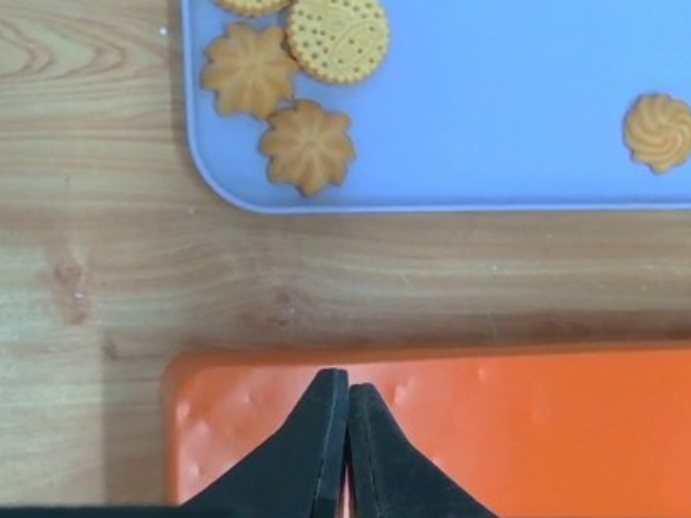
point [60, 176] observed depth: 30.7cm
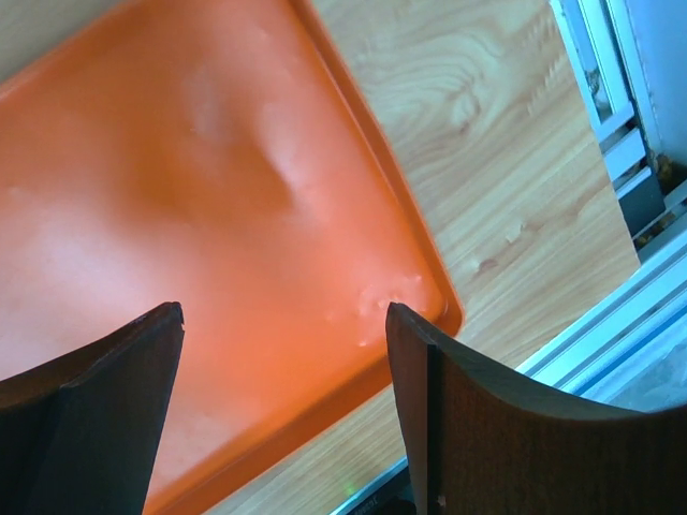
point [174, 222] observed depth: 17.9cm
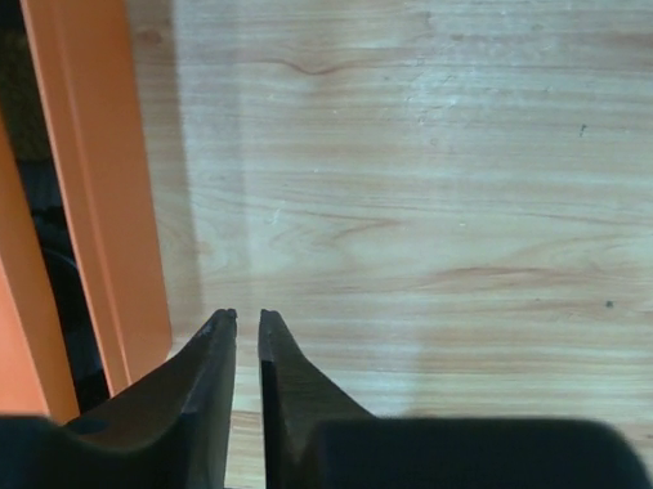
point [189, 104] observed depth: 20.8cm
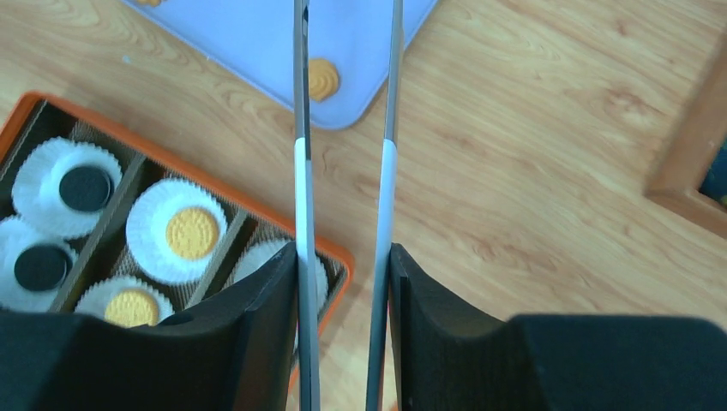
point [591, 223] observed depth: 35.0cm
